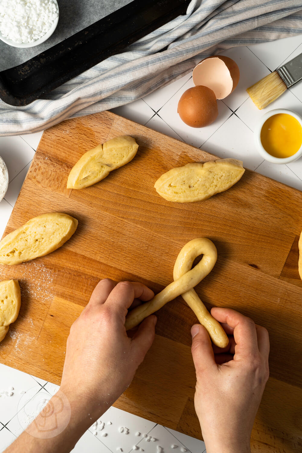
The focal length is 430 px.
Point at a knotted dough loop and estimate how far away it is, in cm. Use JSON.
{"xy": [186, 289], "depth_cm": 45.6}
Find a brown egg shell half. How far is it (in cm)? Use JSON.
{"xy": [217, 75], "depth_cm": 45.8}
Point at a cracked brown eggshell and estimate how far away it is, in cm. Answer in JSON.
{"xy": [197, 107], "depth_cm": 44.1}
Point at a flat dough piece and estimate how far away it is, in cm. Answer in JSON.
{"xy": [199, 180], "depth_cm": 45.5}
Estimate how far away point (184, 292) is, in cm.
46.1
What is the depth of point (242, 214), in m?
0.473
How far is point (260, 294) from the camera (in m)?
0.475
